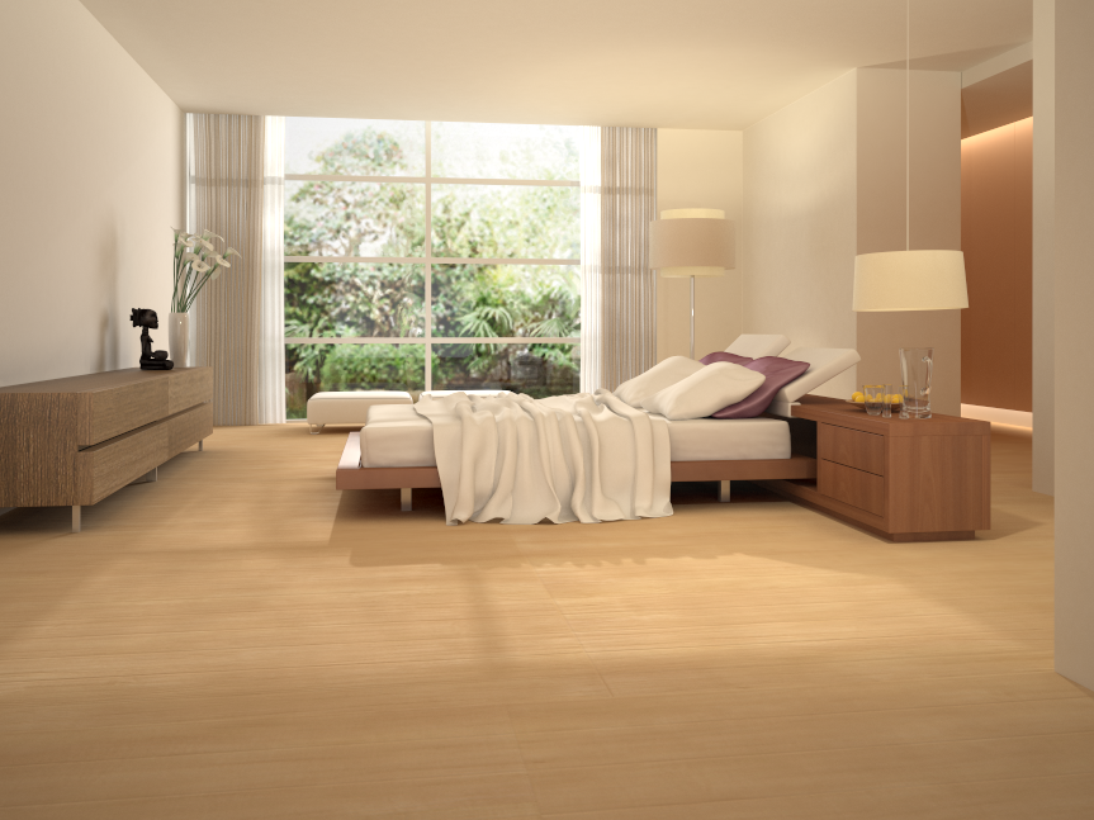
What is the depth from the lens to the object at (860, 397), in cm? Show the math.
Edges: (850, 397), (901, 398)
Real span across the view ≈ 25.9 cm
Span in the image = √((901 − 850)² + (398 − 397)²) = 51 px
Focal length ≈ 1120 px
Depth = focal length × real span ÷ span in the image = 1120 × 25.9 ÷ 51 = 568.8 cm
